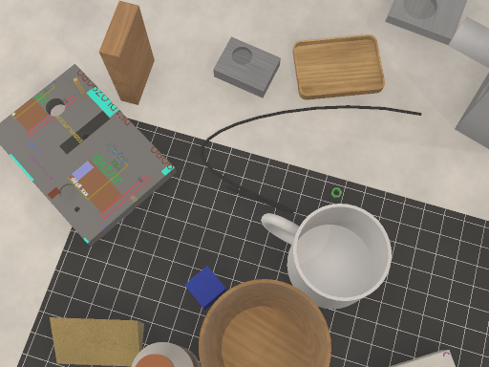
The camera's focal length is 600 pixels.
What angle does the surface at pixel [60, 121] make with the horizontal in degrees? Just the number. 0
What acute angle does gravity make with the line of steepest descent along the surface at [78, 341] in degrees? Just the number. 45
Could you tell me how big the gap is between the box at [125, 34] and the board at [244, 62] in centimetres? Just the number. 7.0
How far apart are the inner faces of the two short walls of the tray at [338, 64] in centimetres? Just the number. 9.1
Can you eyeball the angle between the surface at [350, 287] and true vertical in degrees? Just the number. 90
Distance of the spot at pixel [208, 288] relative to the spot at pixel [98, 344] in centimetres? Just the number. 11.6
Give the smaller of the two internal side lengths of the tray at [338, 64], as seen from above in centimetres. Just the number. 6.4
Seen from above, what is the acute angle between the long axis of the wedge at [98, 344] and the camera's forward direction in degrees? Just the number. 89
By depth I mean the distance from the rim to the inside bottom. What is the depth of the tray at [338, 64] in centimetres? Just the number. 0.8
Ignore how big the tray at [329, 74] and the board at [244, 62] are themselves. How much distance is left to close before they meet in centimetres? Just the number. 1.7
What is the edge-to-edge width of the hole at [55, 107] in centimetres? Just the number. 2.1
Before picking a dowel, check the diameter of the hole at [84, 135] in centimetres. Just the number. 0.8
